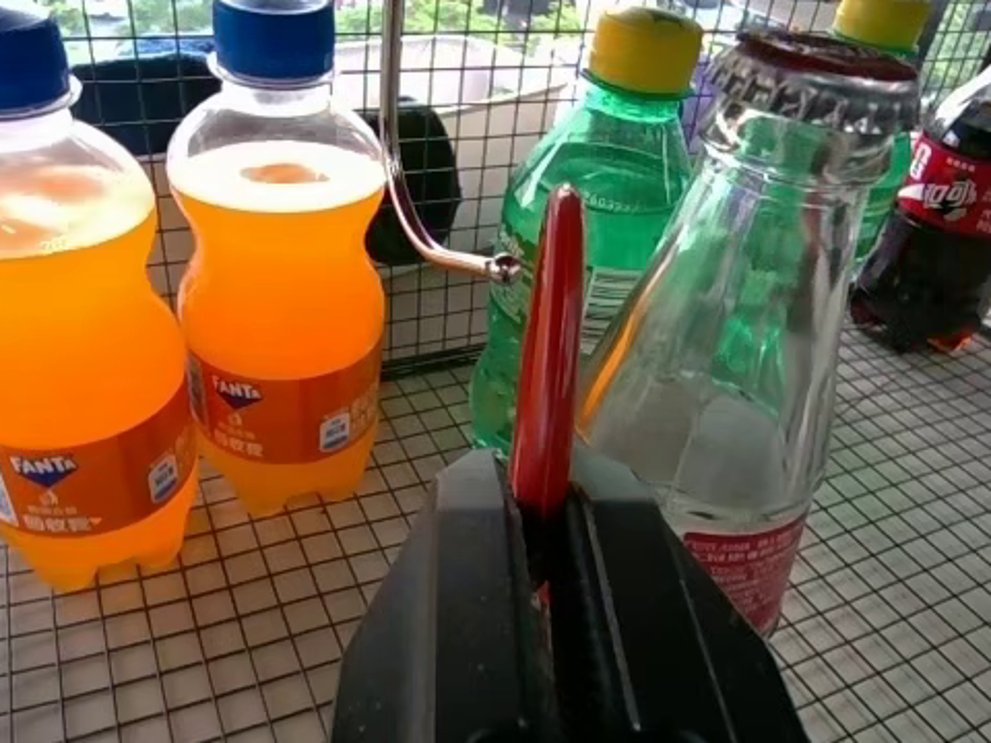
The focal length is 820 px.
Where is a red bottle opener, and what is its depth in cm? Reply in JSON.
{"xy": [546, 343], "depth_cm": 7.9}
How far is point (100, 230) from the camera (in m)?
0.20
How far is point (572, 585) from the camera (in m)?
0.07
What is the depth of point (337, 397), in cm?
26.5
